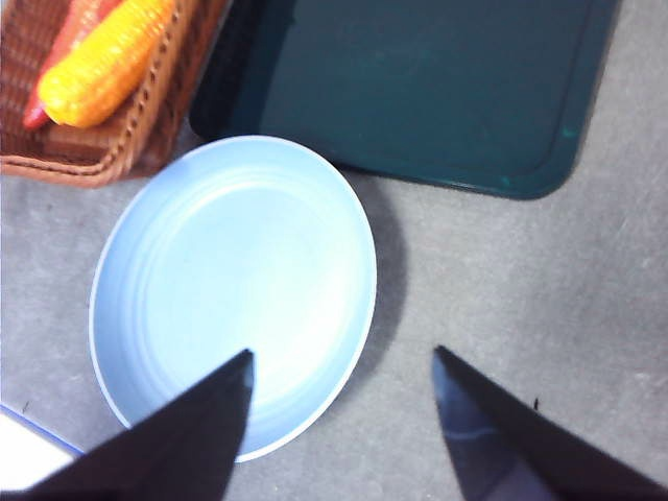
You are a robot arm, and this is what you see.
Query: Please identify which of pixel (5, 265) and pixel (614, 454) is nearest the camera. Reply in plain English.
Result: Pixel (614, 454), I think.
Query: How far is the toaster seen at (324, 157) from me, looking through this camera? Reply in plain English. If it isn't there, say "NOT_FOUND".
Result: NOT_FOUND
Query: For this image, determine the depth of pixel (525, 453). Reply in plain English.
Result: About 73 millimetres from the camera.
